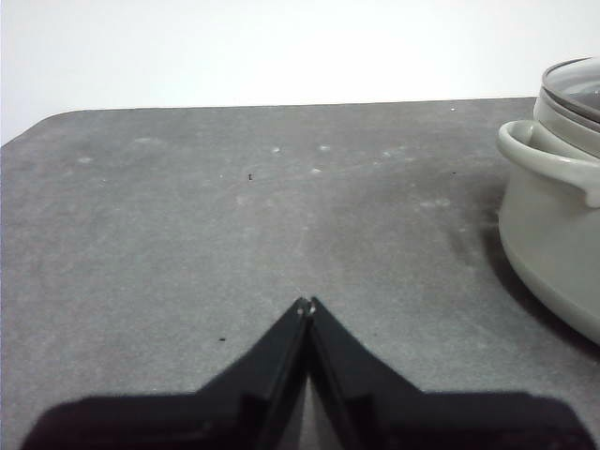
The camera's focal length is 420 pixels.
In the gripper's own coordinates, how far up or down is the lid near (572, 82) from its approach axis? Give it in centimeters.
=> Up 6.1 cm
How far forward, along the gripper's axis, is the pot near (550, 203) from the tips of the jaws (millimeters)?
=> About 127 mm
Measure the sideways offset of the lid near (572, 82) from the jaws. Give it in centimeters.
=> Right 19.6 cm
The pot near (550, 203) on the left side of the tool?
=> No
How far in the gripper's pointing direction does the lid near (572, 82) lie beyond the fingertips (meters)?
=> About 0.219 m
